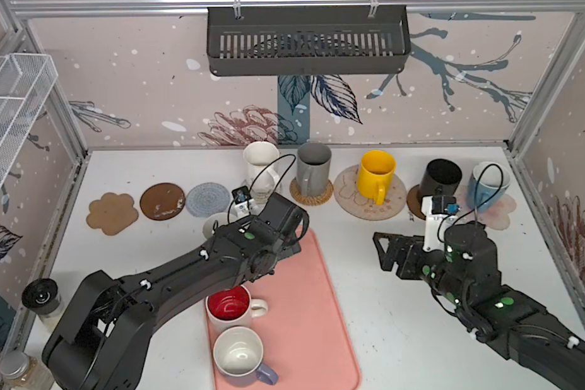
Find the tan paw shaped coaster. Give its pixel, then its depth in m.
(111, 212), 1.103 m
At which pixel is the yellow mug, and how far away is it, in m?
(375, 176), 1.058 m
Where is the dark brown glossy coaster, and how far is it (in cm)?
(165, 201), 111.2 cm
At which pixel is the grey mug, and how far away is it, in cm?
(313, 158), 107.7 cm
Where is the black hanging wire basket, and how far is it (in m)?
(267, 41), 1.081 m
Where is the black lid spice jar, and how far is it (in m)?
(40, 295), 0.837 m
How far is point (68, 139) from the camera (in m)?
1.210
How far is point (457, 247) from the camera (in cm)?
62.6
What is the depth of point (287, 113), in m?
1.204
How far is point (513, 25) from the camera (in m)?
1.010
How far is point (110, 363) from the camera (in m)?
0.459
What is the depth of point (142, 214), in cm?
110.1
